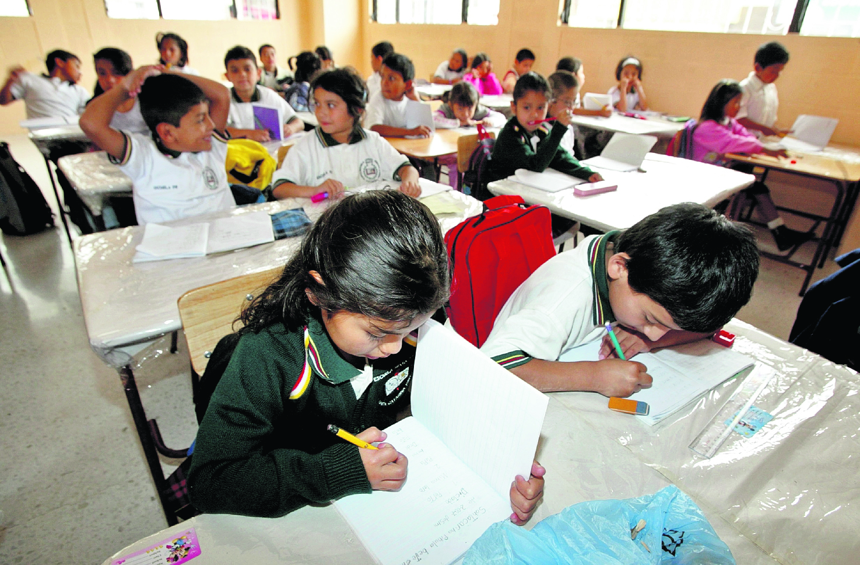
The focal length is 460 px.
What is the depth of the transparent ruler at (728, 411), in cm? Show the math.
Opposite edges: (770, 366), (698, 453)
Real size ≈ 21.2 cm
Size in pixels = √((770 − 698)² + (453 − 366)²) = 113 px
Distance from the camera = focal length × real size ÷ size in pixels = 460 × 21.2 ÷ 113 = 86.3 cm
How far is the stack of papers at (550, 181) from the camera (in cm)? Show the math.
Opposite edges: (507, 177), (583, 181)
Real size ≈ 35.6 cm
Size in pixels = √((583 − 507)² + (181 − 177)²) = 76 px
Distance from the camera = focal length × real size ÷ size in pixels = 460 × 35.6 ÷ 76 = 215.5 cm
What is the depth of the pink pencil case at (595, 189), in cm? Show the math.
Opposite edges: (573, 191), (617, 184)
Real size ≈ 19.4 cm
Size in pixels = √((617 − 573)² + (191 − 184)²) = 45 px
Distance from the camera = focal length × real size ÷ size in pixels = 460 × 19.4 ÷ 45 = 198.3 cm
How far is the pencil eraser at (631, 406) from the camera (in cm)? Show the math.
Opposite edges: (608, 403), (648, 410)
Real size ≈ 7.7 cm
Size in pixels = √((648 − 608)² + (410 − 403)²) = 41 px
Distance from the camera = focal length × real size ÷ size in pixels = 460 × 7.7 ÷ 41 = 86.4 cm
